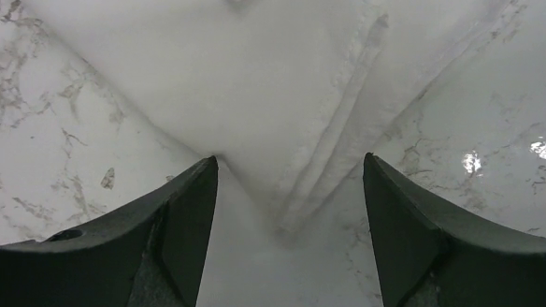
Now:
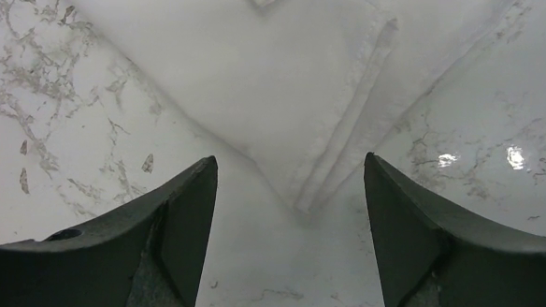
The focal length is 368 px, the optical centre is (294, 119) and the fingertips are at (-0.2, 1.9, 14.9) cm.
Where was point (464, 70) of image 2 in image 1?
[457, 72]
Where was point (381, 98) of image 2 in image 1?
[370, 102]
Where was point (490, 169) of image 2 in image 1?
[487, 179]
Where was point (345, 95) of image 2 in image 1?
[332, 98]
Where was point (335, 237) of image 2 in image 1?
[320, 257]
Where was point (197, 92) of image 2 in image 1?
[165, 97]
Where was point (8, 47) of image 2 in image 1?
out of view
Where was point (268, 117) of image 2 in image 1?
[246, 124]
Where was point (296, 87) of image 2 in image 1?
[277, 90]
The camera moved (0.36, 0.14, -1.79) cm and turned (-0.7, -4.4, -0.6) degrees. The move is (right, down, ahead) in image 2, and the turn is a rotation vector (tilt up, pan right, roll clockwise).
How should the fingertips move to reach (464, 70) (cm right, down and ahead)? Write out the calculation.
In image 1: (457, 72)
Lens distortion: small
Without the rotation = (457, 72) rotated by (0.7, 4.4, 0.6) degrees = (493, 67)
Disparity in x = 493 - 464 = 29 px
Pixels from centre = 493 - 294 = 199 px
Depth = (focal length * move right - pixels from centre * move ahead) / disparity = (368 * 0.36 - 199 * (-1.79)) / 29 = (132.48 - (-356.21)) / 29 = 488.69 / 29 = 16.9 cm
Right of the camera = (x - centre x) * depth / focal length = (464 - 294) * 16.9 / 368 = 7.8 cm
Down from the camera = (y - centre y) * depth / focal length = (70 - 119) * 16.9 / 368 = -2.3 cm
Offset = (right, down, depth) - fingertips = (7.8, -2.3, 16.9) - (-0.2, 1.9, 14.9) = (8.0, -4.2, 2.0) cm
Between the fingers? no
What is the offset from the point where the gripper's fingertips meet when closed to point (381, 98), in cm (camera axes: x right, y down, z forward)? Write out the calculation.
In image 1: (370, 102)
Lens distortion: small
Without the rotation = (370, 102) rotated by (0.7, 4.4, 0.6) degrees = (400, 98)
Disparity in x = 400 - 381 = 19 px
Pixels from centre = 400 - 294 = 106 px
Depth = (focal length * move right - pixels from centre * move ahead) / disparity = (368 * 0.36 - 106 * (-1.79)) / 19 = (132.48 - (-189.74)) / 19 = 322.22 / 19 = 17.0 cm
Right of the camera = (x - centre x) * depth / focal length = (381 - 294) * 17.0 / 368 = 4.0 cm
Down from the camera = (y - centre y) * depth / focal length = (98 - 119) * 17.0 / 368 = -1.0 cm
Offset = (right, down, depth) - fingertips = (4.0, -1.0, 17.0) - (-0.2, 1.9, 14.9) = (4.2, -2.9, 2.1) cm
Between the fingers? no
